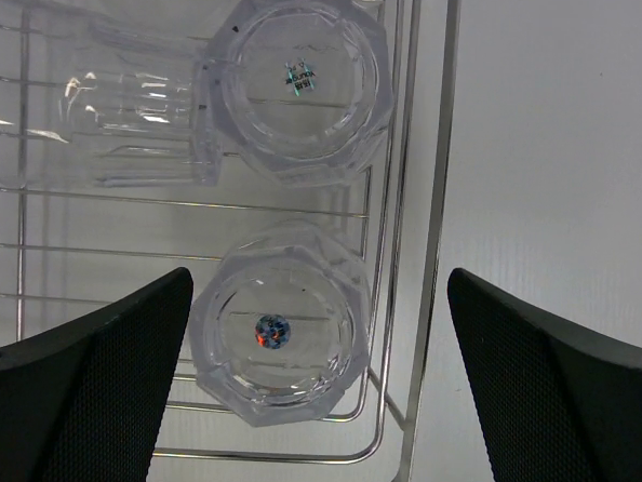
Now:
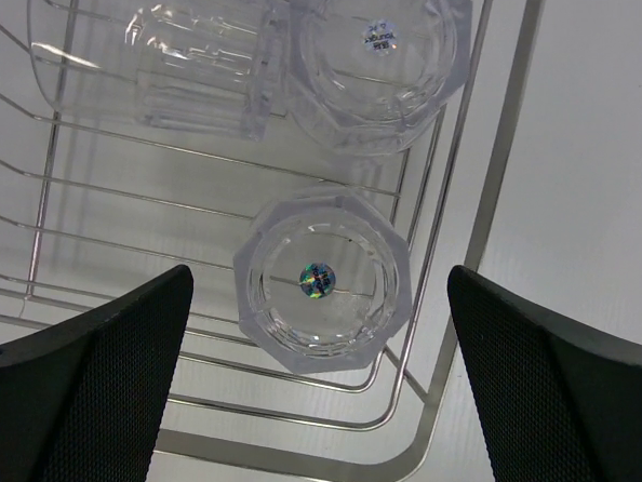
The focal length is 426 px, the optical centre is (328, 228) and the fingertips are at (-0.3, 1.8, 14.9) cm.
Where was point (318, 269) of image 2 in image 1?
[272, 321]
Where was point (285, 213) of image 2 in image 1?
[234, 267]
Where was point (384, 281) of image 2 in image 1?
[339, 329]
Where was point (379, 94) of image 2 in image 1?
[309, 132]
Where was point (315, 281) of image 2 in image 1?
[270, 332]
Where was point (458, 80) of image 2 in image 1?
[385, 105]
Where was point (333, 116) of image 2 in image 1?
[264, 163]
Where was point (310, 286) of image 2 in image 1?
[266, 338]
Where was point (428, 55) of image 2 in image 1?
[351, 86]
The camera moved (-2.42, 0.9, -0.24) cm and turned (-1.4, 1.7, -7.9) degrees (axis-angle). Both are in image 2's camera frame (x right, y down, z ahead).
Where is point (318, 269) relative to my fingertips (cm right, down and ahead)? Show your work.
In image 1: (272, 321)
Lens distortion: small
Corrected for the turn = (272, 321) rotated by (1.4, -1.7, 7.9) degrees = (248, 301)
Shift in x = 248 - 318 = -70 px
Pixels from centre = 248 - 328 = -80 px
Depth = (focal length * move right - pixels from centre * move ahead) / shift = (426 * (-2.42) - (-80) * (-0.24)) / (-70) = (-1030.92 - 19.2) / (-70) = -1050.12 / (-70) = 15.0 cm
Right of the camera = (x - centre x) * depth / focal length = (318 - 328) * 15.0 / 426 = -0.4 cm
Down from the camera = (y - centre y) * depth / focal length = (269 - 228) * 15.0 / 426 = 1.4 cm
Offset = (right, down, depth) - fingertips = (-0.4, 1.4, 15.0) - (-0.3, 1.8, 14.9) = (-0.1, -0.4, 0.1) cm
Would closing now pinch that exact spot? yes
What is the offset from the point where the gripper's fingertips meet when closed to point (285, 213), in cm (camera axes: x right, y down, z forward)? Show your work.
In image 1: (234, 267)
Lens distortion: small
Corrected for the turn = (234, 267) rotated by (1.4, -1.7, 7.9) degrees = (217, 243)
Shift in x = 217 - 285 = -68 px
Pixels from centre = 217 - 328 = -111 px
Depth = (focal length * move right - pixels from centre * move ahead) / shift = (426 * (-2.42) - (-111) * (-0.24)) / (-68) = (-1030.92 - 26.64) / (-68) = -1057.56 / (-68) = 15.6 cm
Right of the camera = (x - centre x) * depth / focal length = (285 - 328) * 15.6 / 426 = -1.6 cm
Down from the camera = (y - centre y) * depth / focal length = (213 - 228) * 15.6 / 426 = -0.5 cm
Offset = (right, down, depth) - fingertips = (-1.6, -0.5, 15.6) - (-0.3, 1.8, 14.9) = (-1.3, -2.3, 0.7) cm
Would closing now pinch that exact spot? no
